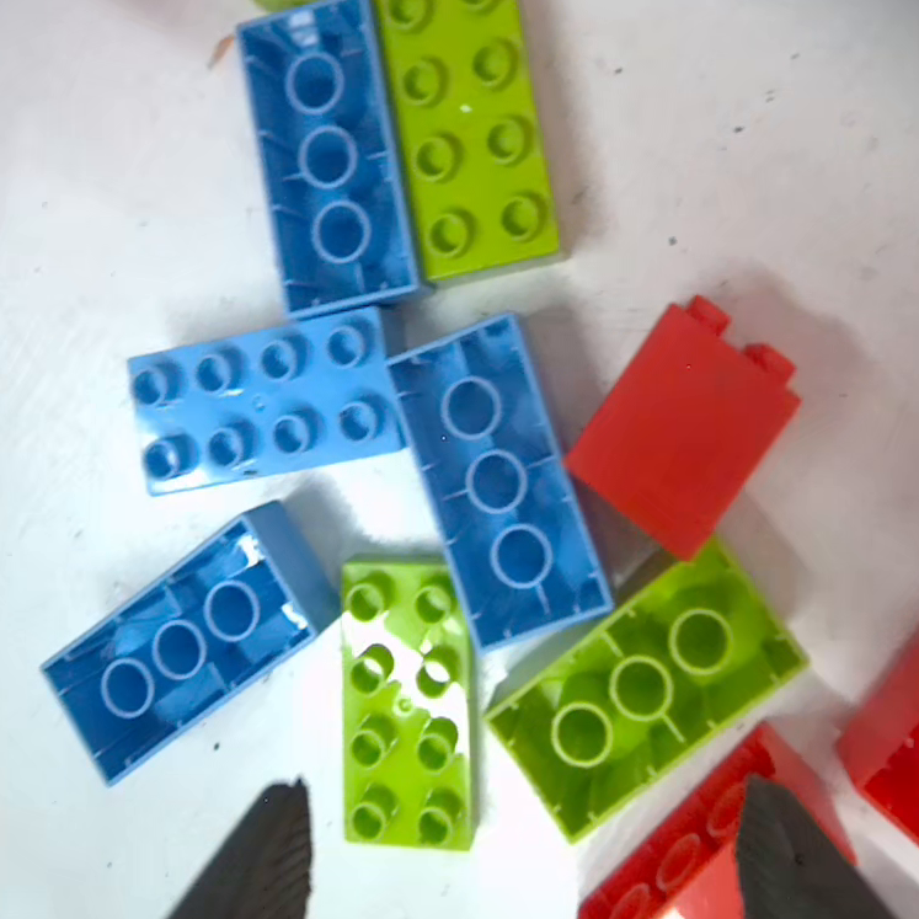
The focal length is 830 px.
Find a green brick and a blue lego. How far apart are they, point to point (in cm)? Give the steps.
Green brick: pixel (694, 653), depth ≈ 17.8 cm
Blue lego: pixel (242, 602), depth ≈ 19.7 cm
Gap across the image ≈ 10.3 cm
Depth gap = 19.7 - 17.8 = 1.9 cm
Distance = √(gap across the image² + depth gap²) = √(10.3² + 1.9²) = 10.5 cm
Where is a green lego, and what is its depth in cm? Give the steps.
Position in the image: (406, 644)
Edge pixels: (409, 562), (409, 845)
Apparent size = 845 - 562 = 283 px
True size ≈ 6.3 cm
Depth = focal length · true size / apparent size = 830 · 6.3 / 283 = 18.5 cm
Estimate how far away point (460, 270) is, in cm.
18.4
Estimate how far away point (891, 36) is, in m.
0.189
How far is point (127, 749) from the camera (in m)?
0.197
